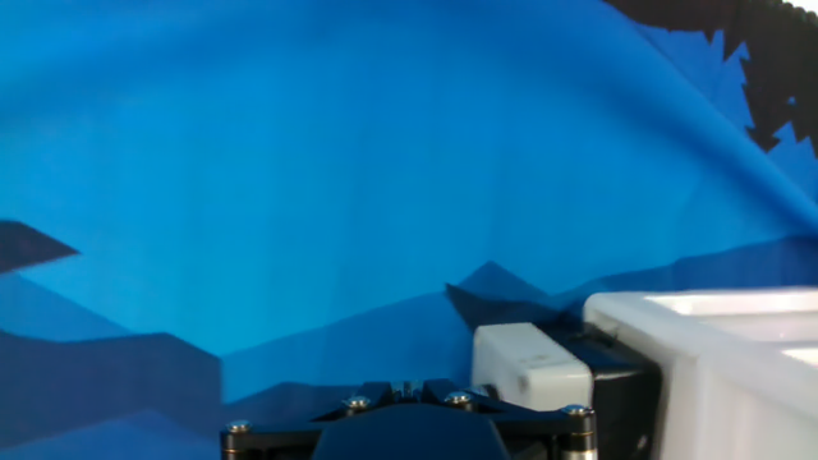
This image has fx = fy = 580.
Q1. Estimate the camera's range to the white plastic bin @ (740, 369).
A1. The camera's distance to the white plastic bin @ (740, 369) comes out to 23.3 cm.

